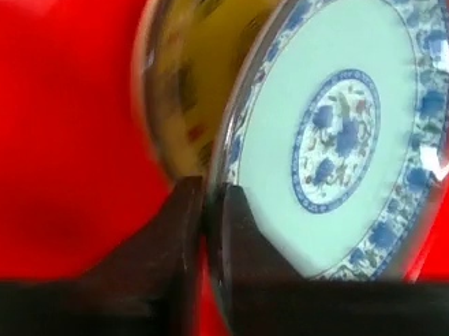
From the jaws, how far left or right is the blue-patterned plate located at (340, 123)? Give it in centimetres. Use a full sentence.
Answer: Laterally, the blue-patterned plate located at (340, 123) lies away from the gripper tips by 4.4 cm right.
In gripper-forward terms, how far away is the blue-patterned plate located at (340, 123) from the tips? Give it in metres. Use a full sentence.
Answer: Along the tool axis, the blue-patterned plate located at (340, 123) sits beyond the tool tip by 0.041 m.
